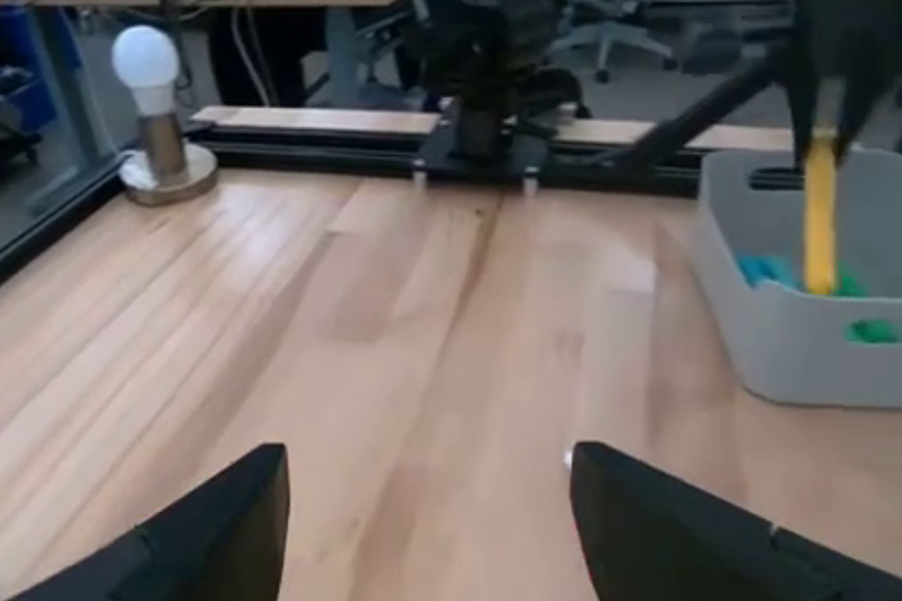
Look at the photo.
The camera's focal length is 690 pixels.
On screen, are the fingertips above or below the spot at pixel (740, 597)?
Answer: above
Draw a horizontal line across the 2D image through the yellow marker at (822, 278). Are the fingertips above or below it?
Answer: below
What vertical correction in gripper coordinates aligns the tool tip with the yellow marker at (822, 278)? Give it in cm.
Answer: 3.4 cm down
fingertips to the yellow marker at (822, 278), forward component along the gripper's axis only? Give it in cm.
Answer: roughly 29.0 cm
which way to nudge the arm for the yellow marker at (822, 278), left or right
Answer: right
